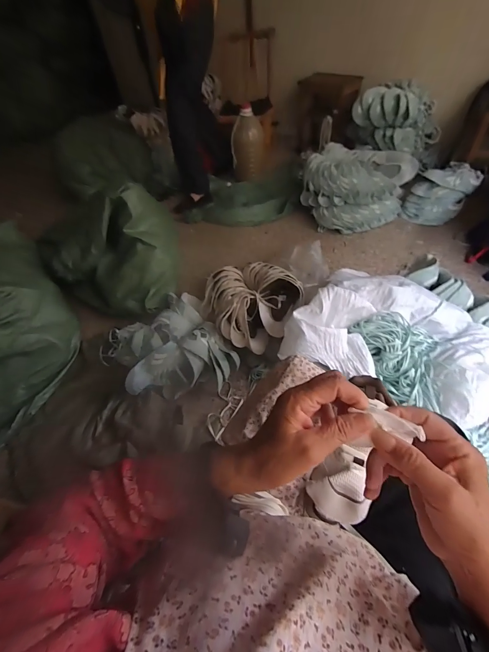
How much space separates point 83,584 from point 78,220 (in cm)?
122.1

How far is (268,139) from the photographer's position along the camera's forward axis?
1921mm

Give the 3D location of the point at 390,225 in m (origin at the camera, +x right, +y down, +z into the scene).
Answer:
(0.735, -0.506, 1.469)

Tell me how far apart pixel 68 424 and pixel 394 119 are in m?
2.073

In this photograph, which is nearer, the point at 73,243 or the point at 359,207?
the point at 73,243

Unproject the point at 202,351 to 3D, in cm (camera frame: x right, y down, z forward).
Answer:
(-13.6, 8.4, 94.7)

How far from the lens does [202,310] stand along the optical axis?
116.3 cm

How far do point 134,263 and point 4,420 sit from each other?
2.342 feet

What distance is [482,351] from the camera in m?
0.818

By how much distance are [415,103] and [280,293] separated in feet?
4.333

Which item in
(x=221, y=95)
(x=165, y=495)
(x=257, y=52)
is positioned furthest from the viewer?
(x=221, y=95)

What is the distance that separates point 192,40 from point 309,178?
0.774 meters

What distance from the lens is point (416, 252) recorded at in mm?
1380

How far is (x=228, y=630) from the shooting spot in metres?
0.220

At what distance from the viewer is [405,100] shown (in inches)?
58.50

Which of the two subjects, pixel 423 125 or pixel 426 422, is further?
pixel 423 125

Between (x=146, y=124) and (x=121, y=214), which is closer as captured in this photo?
(x=121, y=214)

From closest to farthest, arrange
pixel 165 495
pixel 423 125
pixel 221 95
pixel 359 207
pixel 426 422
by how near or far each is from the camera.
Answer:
pixel 426 422 → pixel 165 495 → pixel 359 207 → pixel 423 125 → pixel 221 95

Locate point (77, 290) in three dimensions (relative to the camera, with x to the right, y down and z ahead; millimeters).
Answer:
(-702, -150, 1232)

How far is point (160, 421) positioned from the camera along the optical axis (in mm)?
959

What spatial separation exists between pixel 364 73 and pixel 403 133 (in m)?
0.677

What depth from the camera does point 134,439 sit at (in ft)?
3.122

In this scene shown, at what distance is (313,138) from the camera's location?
2.103m
